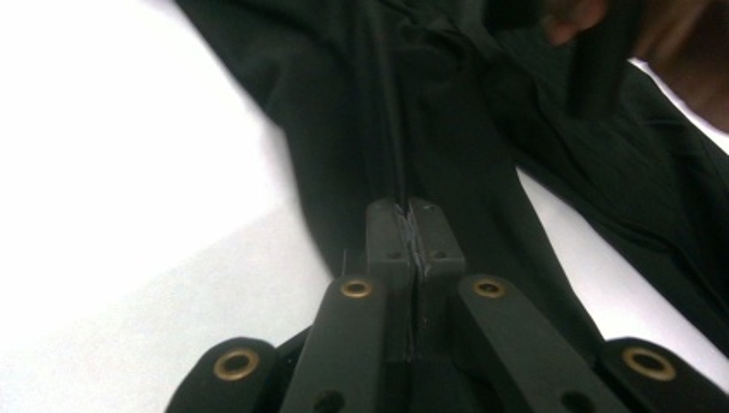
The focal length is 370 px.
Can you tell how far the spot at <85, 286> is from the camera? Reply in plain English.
Looking through the camera, the spot at <85, 286> is about 12.2 cm away.
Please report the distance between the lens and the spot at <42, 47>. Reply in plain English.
The photo places the spot at <42, 47> at a depth of 16.1 cm.
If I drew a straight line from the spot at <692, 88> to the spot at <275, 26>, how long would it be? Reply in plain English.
The estimated distance from the spot at <275, 26> to the spot at <692, 88> is 19.7 cm.
